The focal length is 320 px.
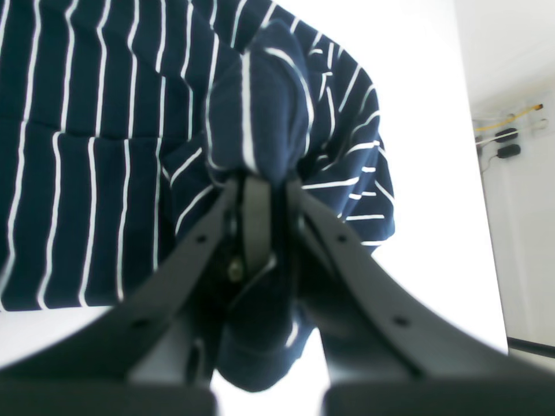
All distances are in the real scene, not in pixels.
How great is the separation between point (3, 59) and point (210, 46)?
151 mm

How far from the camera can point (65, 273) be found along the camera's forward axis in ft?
0.705

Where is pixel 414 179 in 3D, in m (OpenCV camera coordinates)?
(0.154, -0.032, 0.360)

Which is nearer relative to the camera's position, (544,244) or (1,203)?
(1,203)

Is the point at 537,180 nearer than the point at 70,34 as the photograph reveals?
No

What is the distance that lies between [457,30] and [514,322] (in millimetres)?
1203

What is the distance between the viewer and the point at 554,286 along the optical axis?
42.20 inches

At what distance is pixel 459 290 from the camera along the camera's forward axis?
36.4cm

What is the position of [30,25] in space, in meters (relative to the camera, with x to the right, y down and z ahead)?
(-0.184, -0.136, 0.231)

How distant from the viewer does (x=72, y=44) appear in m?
0.239

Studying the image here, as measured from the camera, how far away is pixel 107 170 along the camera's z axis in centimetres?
23.4

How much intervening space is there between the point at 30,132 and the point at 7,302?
117 millimetres

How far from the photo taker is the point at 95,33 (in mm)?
245

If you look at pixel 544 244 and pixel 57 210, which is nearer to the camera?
pixel 57 210

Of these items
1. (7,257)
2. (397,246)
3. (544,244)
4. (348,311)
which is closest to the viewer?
(348,311)

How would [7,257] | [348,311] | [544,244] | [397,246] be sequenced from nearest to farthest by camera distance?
[348,311] → [7,257] → [397,246] → [544,244]

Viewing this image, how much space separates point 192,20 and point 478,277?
407mm

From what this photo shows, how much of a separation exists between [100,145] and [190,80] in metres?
0.089

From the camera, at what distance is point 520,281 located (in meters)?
1.157

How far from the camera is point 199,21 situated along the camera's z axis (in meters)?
0.273

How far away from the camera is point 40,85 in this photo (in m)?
0.228

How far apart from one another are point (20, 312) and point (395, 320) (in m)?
0.267

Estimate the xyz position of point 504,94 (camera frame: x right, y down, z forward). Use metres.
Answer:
(0.781, -0.391, 1.094)
